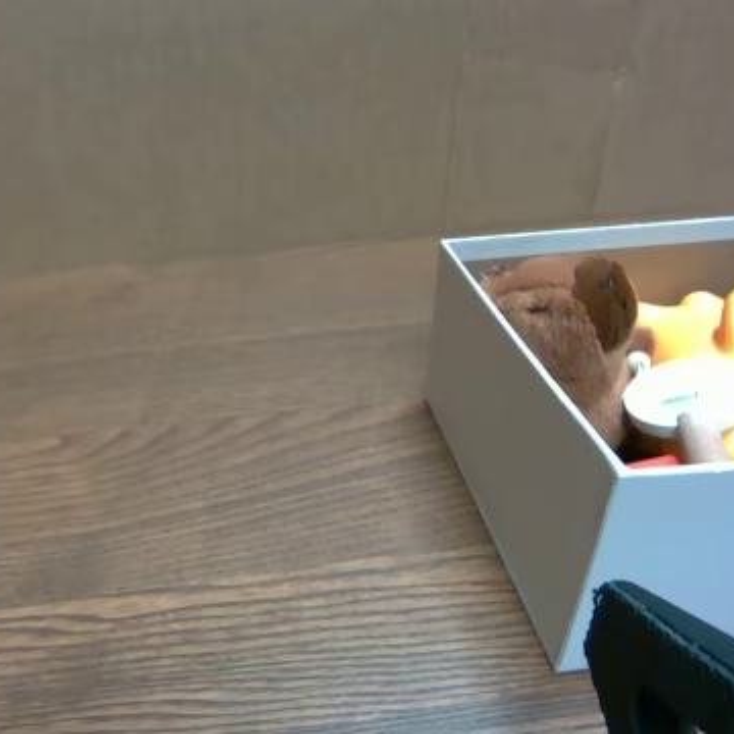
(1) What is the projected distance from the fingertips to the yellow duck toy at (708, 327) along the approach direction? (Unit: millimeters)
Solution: 240 mm.
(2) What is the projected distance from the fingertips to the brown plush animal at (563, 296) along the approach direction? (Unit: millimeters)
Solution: 199 mm.
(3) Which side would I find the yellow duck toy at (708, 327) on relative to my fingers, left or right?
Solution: Right.
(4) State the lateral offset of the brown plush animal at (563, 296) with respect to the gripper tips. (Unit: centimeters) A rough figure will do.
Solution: Right 13 cm.
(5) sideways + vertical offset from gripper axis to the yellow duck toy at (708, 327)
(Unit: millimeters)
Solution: Right 223 mm, down 55 mm.
